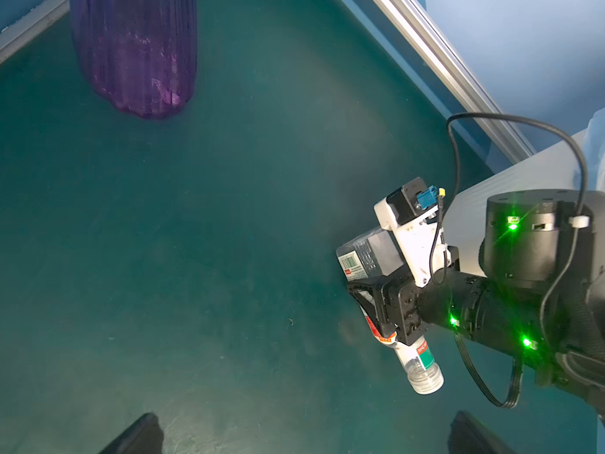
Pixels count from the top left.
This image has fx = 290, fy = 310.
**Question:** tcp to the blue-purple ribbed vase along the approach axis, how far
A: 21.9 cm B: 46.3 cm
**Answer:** A

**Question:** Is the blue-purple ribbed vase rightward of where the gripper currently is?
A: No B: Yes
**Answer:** A

